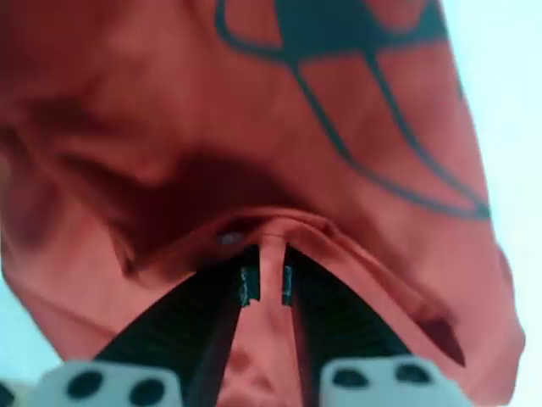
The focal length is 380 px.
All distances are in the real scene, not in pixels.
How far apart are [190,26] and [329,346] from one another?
9.3 cm

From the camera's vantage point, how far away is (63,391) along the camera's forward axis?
0.070 meters

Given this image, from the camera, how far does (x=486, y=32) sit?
121 millimetres

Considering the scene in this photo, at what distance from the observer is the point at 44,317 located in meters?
0.147

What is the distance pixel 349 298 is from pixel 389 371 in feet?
0.098

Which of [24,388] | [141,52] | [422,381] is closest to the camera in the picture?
[422,381]

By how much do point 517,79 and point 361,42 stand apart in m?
0.057

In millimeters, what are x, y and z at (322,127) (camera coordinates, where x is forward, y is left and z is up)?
(122, -18, 22)

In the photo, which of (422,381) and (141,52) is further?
(141,52)

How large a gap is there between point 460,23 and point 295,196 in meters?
0.074

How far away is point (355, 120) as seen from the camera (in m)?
0.122

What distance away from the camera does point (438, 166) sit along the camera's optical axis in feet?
0.419

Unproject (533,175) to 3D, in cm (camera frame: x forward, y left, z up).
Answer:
(14.1, -9.8, 0.8)

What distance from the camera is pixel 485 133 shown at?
133 millimetres

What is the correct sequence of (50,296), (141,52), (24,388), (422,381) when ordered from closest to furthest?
(422,381) < (141,52) < (50,296) < (24,388)

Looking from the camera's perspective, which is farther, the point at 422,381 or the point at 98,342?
the point at 98,342

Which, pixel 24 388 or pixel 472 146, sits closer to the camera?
pixel 472 146

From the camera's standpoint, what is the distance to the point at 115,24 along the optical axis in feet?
0.355

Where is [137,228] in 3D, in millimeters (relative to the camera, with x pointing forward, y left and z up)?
(134, 45, -11)

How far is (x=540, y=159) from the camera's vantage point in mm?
139

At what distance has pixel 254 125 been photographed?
12.1 cm

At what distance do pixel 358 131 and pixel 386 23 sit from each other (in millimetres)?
31

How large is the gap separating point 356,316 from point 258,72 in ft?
0.243
